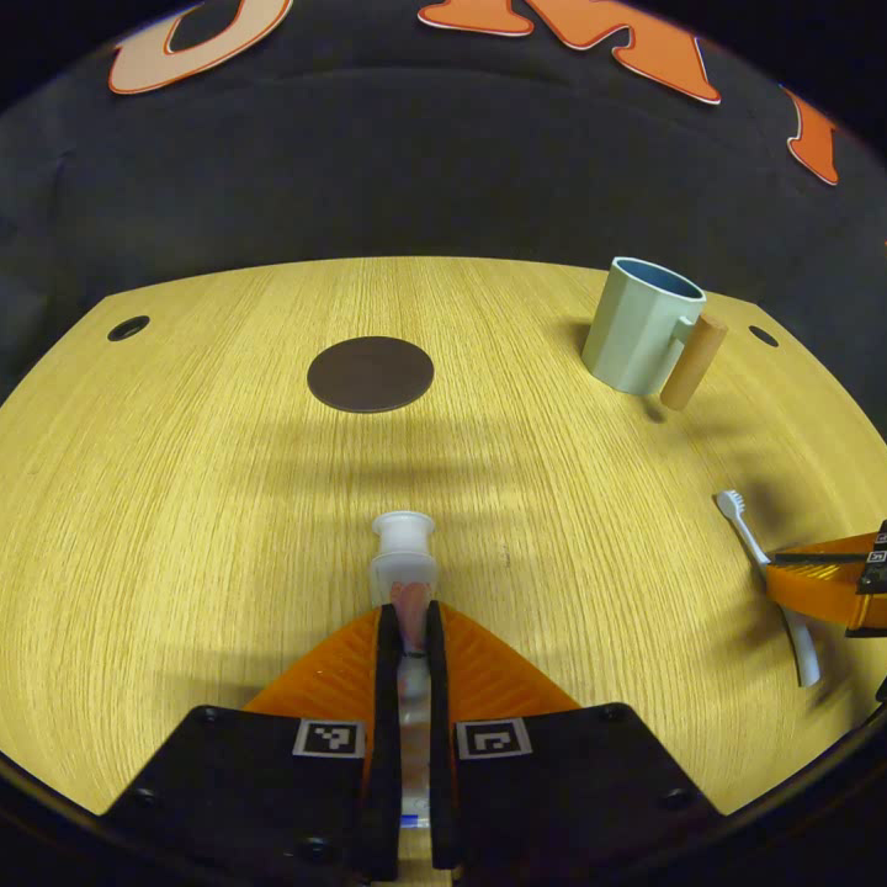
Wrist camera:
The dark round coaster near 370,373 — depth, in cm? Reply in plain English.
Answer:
Looking through the camera, the dark round coaster near 370,373 is about 30.3 centimeters away.
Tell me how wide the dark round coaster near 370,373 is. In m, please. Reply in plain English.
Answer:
Edge to edge, the dark round coaster near 370,373 spans 0.101 meters.
